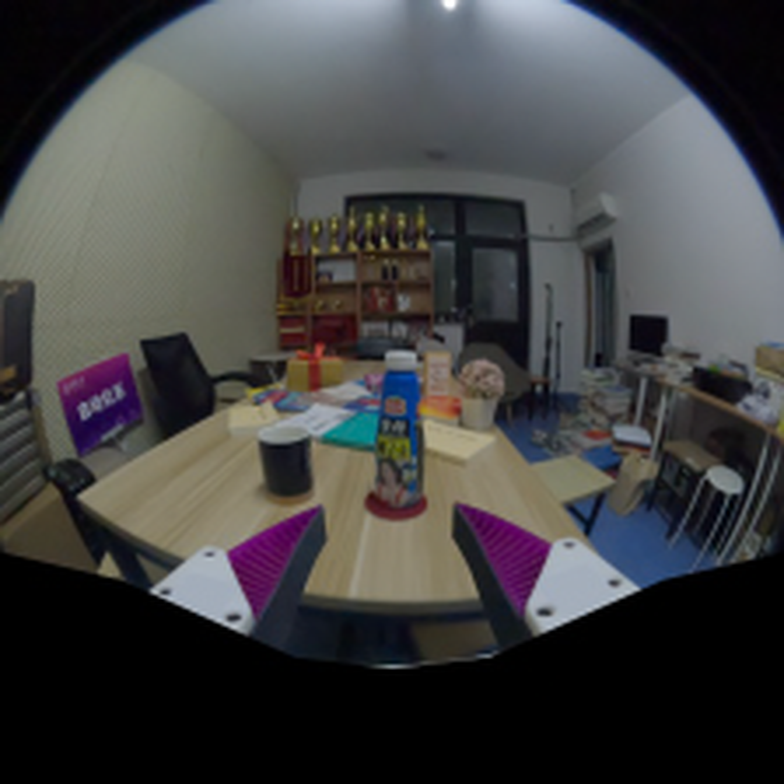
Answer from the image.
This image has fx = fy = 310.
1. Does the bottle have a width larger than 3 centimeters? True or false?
true
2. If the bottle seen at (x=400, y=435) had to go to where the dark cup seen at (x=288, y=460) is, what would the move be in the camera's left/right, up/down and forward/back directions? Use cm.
15.5 centimeters left, 3.9 centimeters down, 1.3 centimeters forward
